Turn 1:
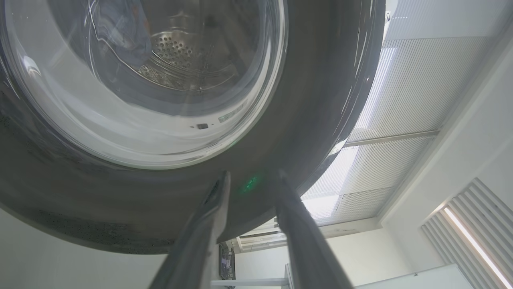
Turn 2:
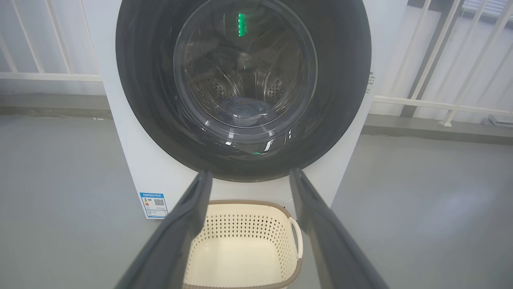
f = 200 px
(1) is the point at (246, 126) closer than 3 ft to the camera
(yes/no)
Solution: yes
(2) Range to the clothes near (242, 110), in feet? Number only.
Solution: 1.5
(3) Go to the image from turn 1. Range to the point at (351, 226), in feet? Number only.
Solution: 6.3
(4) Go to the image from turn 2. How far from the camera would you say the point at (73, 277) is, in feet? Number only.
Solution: 1.4
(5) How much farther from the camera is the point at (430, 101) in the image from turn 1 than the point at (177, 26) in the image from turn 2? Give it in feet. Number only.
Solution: 2.9
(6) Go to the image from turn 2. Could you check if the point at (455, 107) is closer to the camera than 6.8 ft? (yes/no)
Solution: yes
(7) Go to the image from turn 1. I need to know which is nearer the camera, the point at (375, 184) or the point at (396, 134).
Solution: point at (396, 134)
